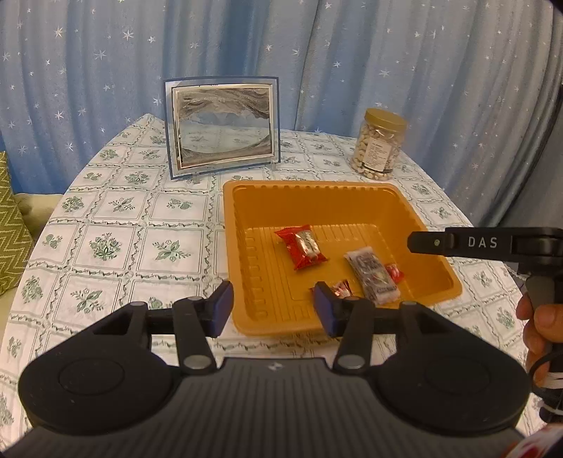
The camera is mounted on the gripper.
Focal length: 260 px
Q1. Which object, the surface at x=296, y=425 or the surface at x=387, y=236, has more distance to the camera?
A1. surface at x=387, y=236

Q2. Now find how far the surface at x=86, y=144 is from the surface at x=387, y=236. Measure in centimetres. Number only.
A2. 85.7

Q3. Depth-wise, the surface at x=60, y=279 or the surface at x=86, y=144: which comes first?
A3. surface at x=60, y=279

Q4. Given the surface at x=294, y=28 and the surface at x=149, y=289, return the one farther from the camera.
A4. surface at x=294, y=28

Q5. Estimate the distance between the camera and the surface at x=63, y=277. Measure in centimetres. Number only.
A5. 25.3

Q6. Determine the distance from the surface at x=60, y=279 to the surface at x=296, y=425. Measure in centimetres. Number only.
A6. 35.2

